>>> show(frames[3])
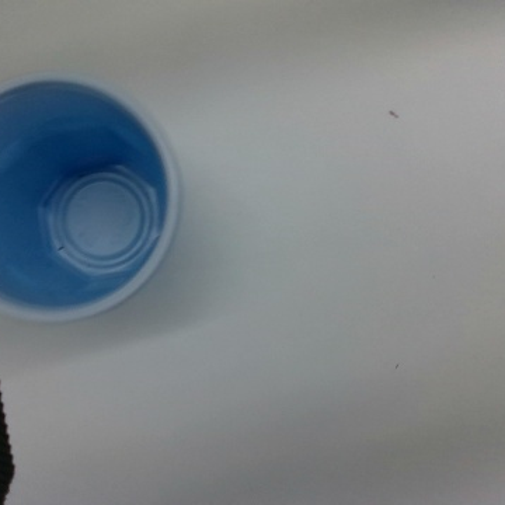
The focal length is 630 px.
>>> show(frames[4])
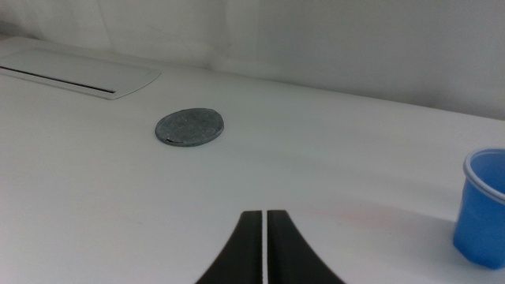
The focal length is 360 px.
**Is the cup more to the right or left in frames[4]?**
right

